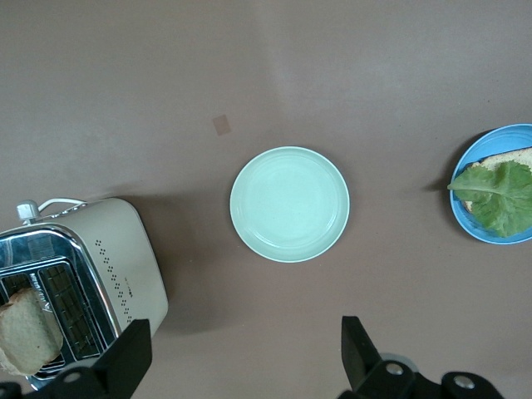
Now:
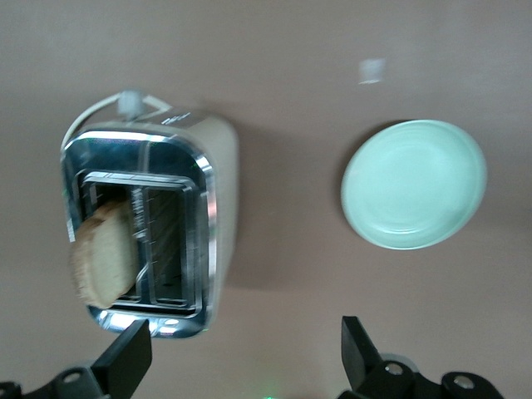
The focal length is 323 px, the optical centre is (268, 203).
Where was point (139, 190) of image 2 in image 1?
[34, 273]
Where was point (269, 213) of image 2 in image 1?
[189, 261]
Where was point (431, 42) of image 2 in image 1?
[257, 90]
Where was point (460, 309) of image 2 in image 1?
[394, 299]
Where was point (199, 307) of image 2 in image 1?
hidden
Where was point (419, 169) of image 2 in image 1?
[292, 188]
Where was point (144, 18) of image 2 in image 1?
[45, 144]
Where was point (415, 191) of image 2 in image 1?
[298, 207]
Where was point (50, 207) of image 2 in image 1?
hidden
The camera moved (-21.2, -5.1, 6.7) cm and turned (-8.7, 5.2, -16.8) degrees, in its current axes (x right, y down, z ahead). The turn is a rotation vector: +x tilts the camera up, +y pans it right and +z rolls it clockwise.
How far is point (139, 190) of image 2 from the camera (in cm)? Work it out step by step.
Same point in image 1: (34, 273)
Lens distortion: small
Without the rotation = (34, 273) rotated by (8.7, -5.2, 16.8) degrees = (-16, 147)
Parallax in x = -16 - 139 = -155 px
Pixels from centre = -16 - 268 = -284 px
Depth = (focal length * move right - pixels from centre * move ahead) / parallax = (323 * (-21.2) - (-284) * 6.7) / (-155) = (-6847.6 - (-1902.8)) / (-155) = -4944.8 / (-155) = 31.9 cm
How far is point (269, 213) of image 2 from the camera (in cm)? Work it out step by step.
Same point in image 1: (189, 261)
Lens distortion: small
Without the rotation = (189, 261) rotated by (8.7, -5.2, 16.8) degrees = (152, 183)
Parallax in x = 152 - 269 = -117 px
Pixels from centre = 152 - 268 = -116 px
Depth = (focal length * move right - pixels from centre * move ahead) / parallax = (323 * (-21.2) - (-116) * 6.7) / (-117) = (-6847.6 - (-777.2)) / (-117) = -6070.4 / (-117) = 51.9 cm
